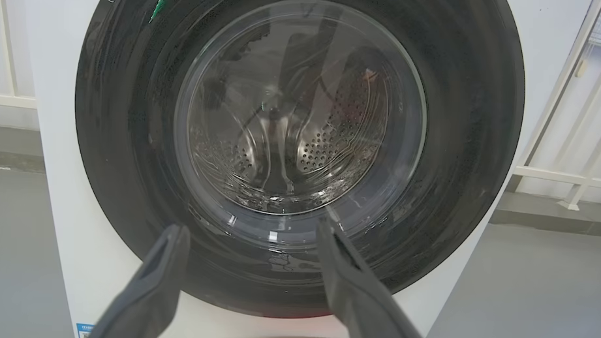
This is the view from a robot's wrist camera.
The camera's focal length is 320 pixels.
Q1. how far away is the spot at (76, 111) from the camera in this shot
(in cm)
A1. 28 centimeters.

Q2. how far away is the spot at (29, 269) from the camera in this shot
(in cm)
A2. 61 centimeters.

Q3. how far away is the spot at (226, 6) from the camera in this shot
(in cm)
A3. 29 centimeters.

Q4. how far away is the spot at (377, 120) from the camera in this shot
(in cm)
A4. 39 centimeters.

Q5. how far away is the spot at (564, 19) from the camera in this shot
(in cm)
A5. 36 centimeters.

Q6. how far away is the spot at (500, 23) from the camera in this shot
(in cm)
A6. 31 centimeters.

